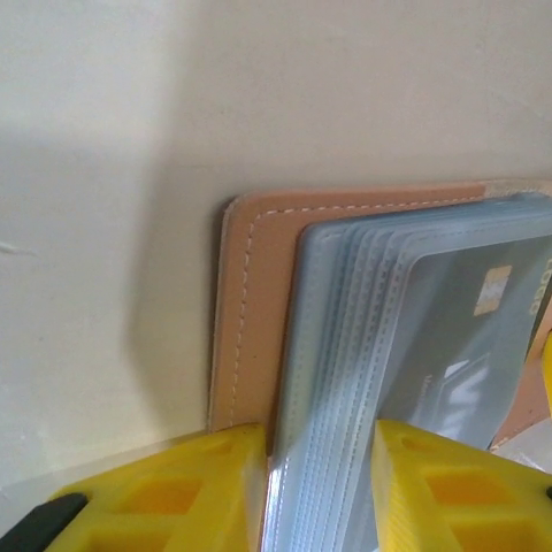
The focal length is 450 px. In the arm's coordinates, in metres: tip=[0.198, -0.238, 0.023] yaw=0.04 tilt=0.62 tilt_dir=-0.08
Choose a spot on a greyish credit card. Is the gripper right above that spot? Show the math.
Greyish credit card: at (469, 328)
Going straight down, the gripper lands at: (314, 443)
Error right in the picture ≈ 0.034 m
Error up in the picture ≈ 0.021 m
Picture right, in the arm's axes = (cos(yaw), sin(yaw)) = (cos(0.04), sin(0.04)) = (0.999, 0.040)
Picture up, in the arm's axes = (-sin(yaw), cos(yaw)) = (-0.040, 0.999)
Move = error right × picture right + error up × picture up = 0.034 × (0.999, 0.040) + 0.021 × (-0.040, 0.999) = (0.033, 0.022) m
Target = tip + move = (0.198, -0.238) + (0.033, 0.022) = (0.231, -0.216) m
Distance to move = √(0.033² + 0.022²) = 0.040 m
Lined up (within 0.02 m)? 0.040 ≥ 0.02, so no
